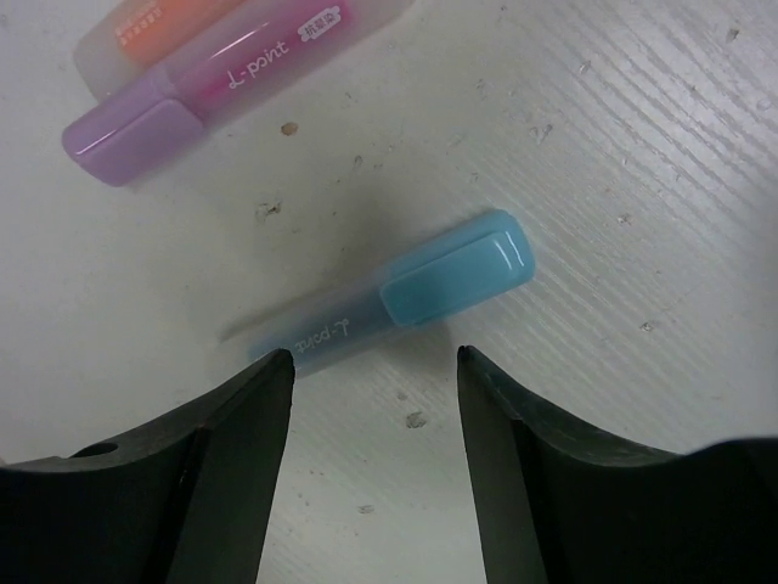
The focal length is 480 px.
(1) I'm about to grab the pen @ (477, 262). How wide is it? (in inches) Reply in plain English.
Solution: The breadth of the pen @ (477, 262) is about 0.9 in.
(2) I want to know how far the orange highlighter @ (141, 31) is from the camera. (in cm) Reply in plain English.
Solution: The range from the camera to the orange highlighter @ (141, 31) is 13.8 cm.
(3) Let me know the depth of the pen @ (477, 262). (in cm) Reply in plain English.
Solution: The pen @ (477, 262) lies at roughly 13.7 cm from the camera.
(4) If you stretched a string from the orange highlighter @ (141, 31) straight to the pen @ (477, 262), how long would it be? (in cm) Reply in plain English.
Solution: The orange highlighter @ (141, 31) and the pen @ (477, 262) sit about 11.8 cm from each other.
